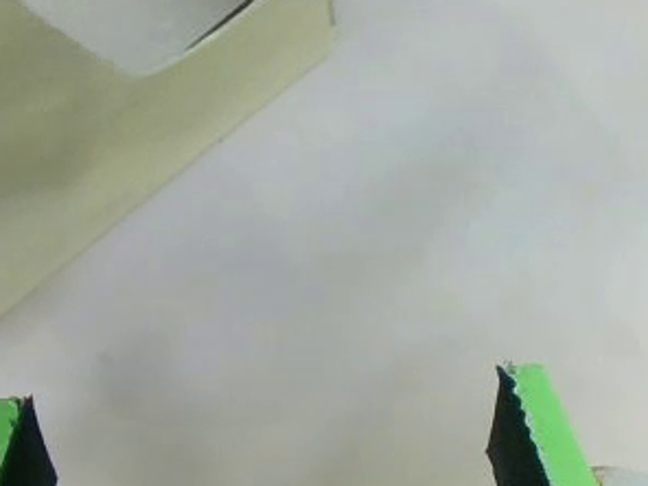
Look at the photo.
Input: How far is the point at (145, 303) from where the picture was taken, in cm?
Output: 24.5 centimeters.
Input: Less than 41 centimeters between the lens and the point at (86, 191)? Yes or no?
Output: Yes.
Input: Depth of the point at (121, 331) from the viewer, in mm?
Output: 245 millimeters.
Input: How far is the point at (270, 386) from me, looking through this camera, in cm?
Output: 24.3 centimeters.
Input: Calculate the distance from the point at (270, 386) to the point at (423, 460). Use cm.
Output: 5.3 centimeters.
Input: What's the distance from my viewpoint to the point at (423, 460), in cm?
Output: 24.0 centimeters.
